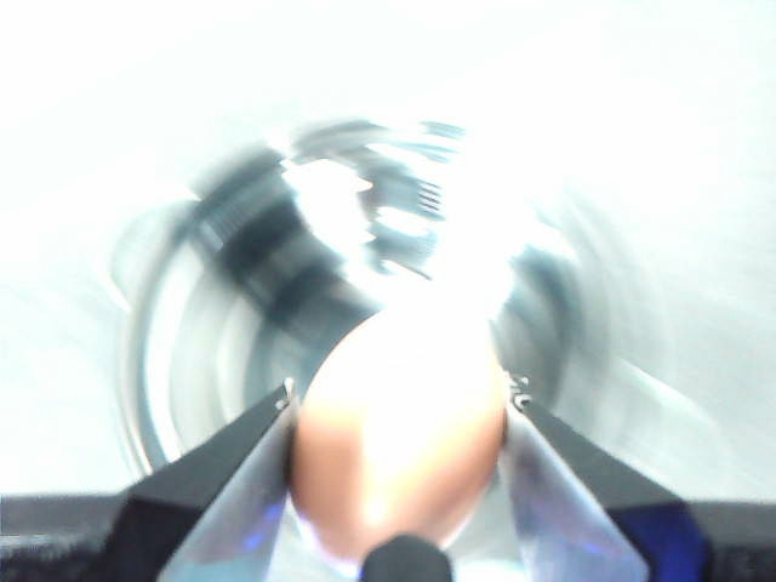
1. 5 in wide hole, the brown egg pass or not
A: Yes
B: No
A: Yes
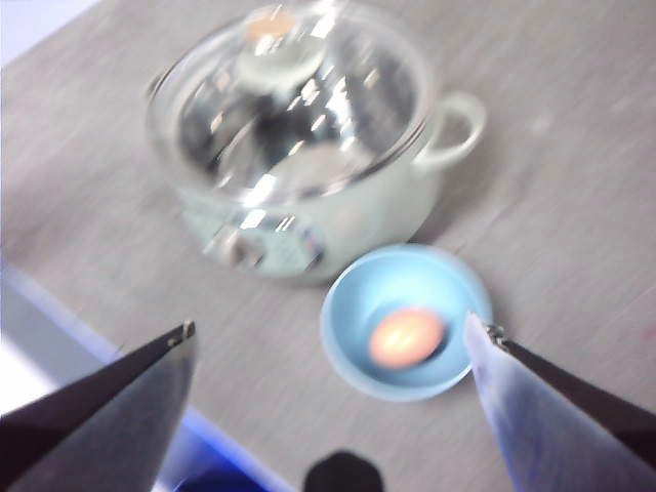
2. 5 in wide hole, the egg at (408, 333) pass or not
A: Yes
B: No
A: Yes
